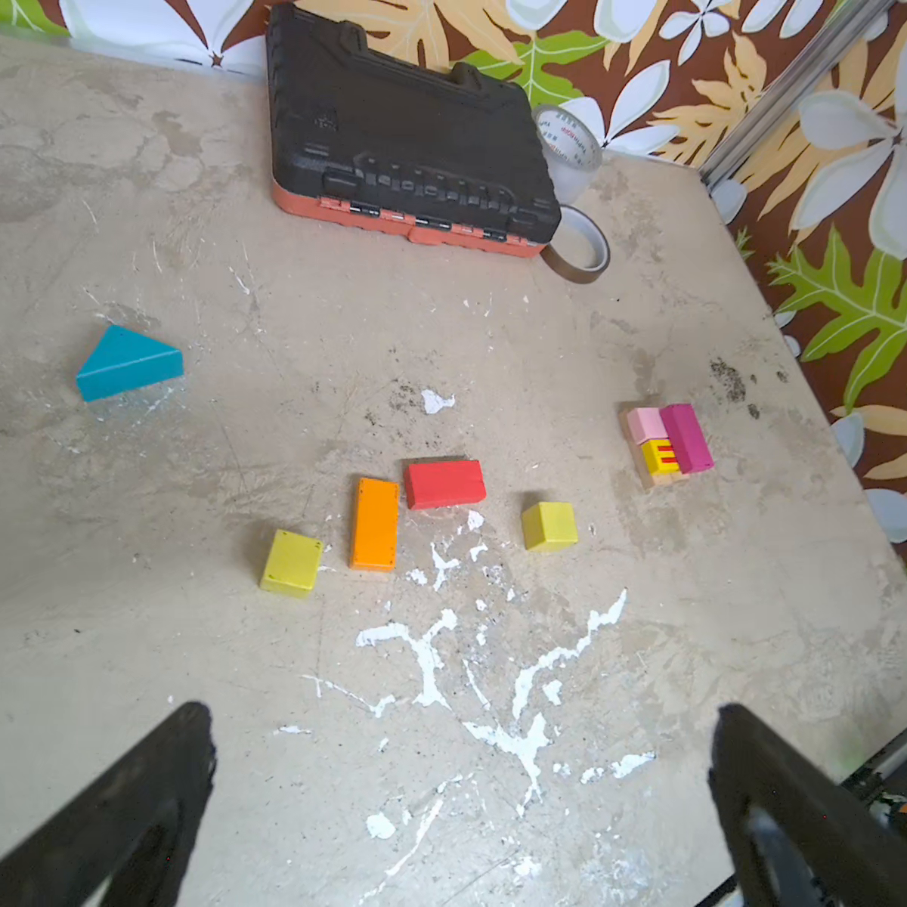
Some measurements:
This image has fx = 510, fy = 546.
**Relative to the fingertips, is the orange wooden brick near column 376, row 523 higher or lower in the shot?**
higher

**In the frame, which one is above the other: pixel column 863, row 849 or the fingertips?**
the fingertips

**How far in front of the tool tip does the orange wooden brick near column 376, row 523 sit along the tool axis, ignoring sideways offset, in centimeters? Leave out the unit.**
23.0

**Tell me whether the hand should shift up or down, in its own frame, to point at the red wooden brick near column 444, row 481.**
down

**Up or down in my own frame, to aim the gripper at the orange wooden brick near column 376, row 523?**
down

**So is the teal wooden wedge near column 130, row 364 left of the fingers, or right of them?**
left

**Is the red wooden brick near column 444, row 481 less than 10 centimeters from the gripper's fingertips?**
no

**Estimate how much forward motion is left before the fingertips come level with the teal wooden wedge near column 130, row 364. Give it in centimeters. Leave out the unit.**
24.1

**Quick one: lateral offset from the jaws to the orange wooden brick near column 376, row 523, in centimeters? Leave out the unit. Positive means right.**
-5.5

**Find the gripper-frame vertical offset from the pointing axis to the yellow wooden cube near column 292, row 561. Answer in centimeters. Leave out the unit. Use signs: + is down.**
10.5

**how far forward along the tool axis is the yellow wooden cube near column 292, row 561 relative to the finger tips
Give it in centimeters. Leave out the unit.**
18.3

